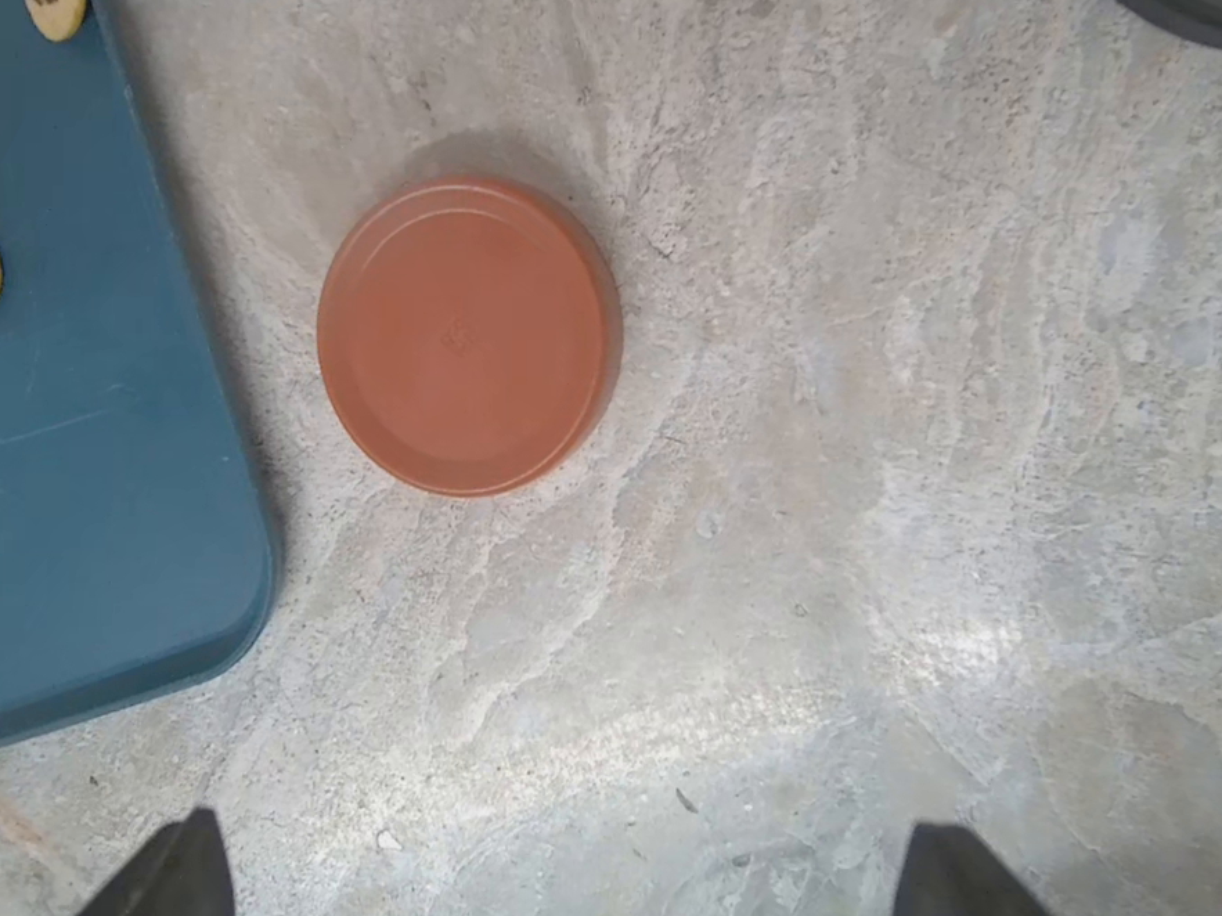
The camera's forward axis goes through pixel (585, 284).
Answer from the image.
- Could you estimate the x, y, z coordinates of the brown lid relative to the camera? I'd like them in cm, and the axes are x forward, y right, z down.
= (25.5, -2.5, -0.3)
